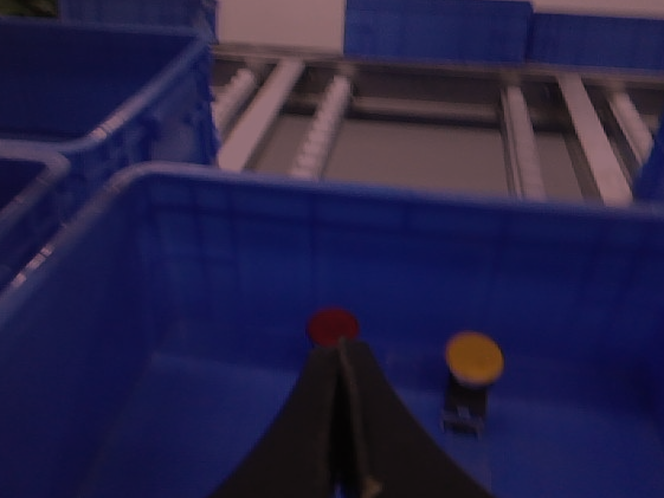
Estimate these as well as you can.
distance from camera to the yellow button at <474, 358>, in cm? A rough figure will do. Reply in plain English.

The camera is 38 cm from the yellow button at <474, 358>.

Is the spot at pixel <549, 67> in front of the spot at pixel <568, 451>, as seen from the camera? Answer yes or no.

No

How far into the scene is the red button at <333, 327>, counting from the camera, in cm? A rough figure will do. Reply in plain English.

The depth is 41 cm.

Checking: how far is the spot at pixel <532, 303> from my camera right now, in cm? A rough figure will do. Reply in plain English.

I'd say 43 cm.

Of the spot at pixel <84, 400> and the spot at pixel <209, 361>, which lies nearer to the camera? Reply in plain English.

The spot at pixel <84, 400> is nearer the lens.

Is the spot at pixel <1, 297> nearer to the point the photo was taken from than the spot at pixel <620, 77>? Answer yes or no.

Yes

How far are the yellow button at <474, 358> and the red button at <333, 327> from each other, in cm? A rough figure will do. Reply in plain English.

They're about 10 cm apart.

